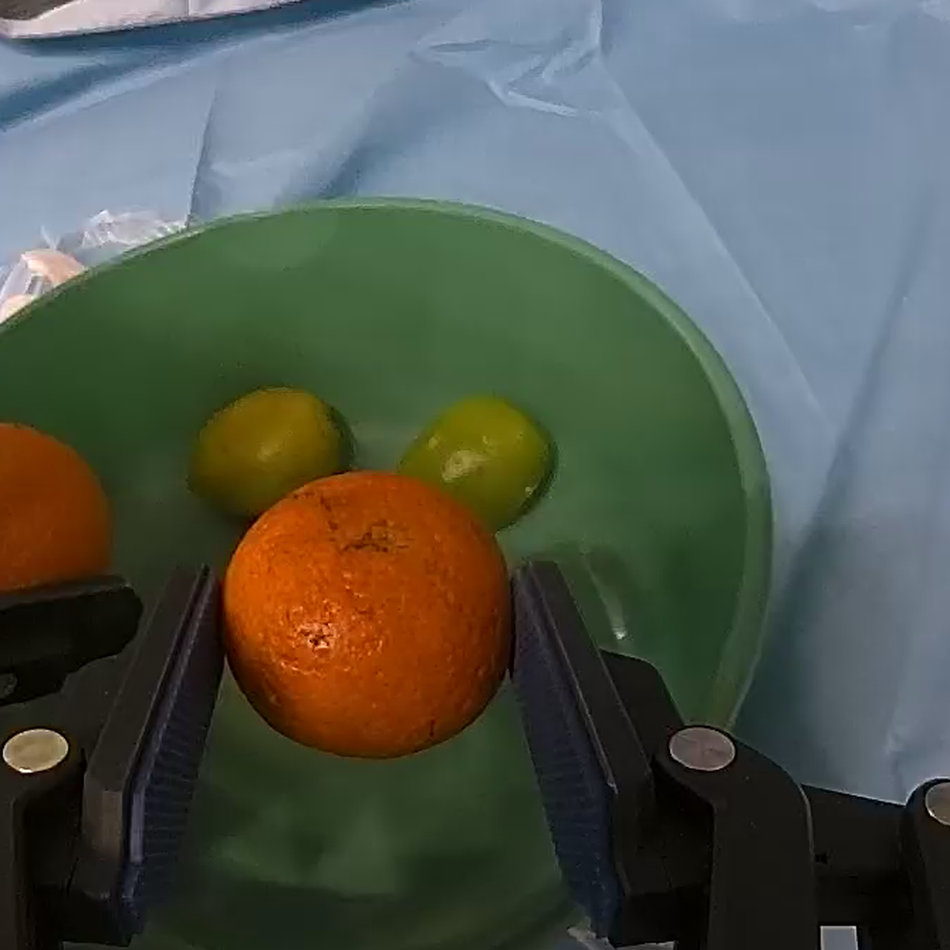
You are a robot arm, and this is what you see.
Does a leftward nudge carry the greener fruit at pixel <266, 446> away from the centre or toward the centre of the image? Away from the centre.
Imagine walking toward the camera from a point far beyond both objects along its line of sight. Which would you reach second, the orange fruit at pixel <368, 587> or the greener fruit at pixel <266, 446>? The orange fruit.
